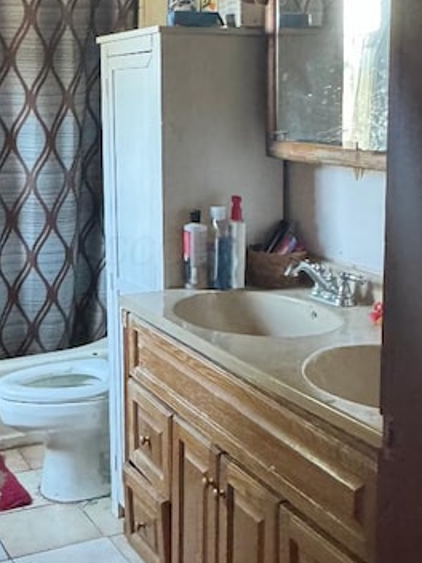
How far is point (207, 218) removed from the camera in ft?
7.89

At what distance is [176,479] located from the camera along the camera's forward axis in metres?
2.13

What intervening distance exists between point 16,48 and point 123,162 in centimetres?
88

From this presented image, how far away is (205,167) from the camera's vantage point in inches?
93.9

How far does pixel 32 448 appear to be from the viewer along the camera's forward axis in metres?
3.33

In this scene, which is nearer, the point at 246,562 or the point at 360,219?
the point at 246,562

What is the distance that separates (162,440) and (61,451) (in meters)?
0.81

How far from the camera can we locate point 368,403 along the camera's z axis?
1825mm

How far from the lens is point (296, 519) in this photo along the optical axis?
1.63 meters

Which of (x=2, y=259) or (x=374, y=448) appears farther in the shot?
(x=2, y=259)

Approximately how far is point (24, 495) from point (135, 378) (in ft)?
2.89

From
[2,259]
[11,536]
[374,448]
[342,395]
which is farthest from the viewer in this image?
[2,259]

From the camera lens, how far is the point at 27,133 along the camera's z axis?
322 centimetres

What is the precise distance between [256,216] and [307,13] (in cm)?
58

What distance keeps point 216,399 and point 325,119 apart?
802 millimetres

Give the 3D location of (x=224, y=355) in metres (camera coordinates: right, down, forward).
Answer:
(0.03, 0.15, 1.82)

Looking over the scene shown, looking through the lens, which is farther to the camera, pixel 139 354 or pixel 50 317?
pixel 50 317

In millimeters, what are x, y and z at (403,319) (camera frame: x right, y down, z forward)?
(151, 29, 686)

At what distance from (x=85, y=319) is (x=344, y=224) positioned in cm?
151

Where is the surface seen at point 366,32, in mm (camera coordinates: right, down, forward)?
(373, -597, 2061)

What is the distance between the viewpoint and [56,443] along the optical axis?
2.87 metres

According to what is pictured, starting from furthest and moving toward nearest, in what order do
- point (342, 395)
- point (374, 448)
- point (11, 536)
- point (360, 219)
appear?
point (11, 536) → point (360, 219) → point (342, 395) → point (374, 448)

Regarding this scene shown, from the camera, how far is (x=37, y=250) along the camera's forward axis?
10.9 ft
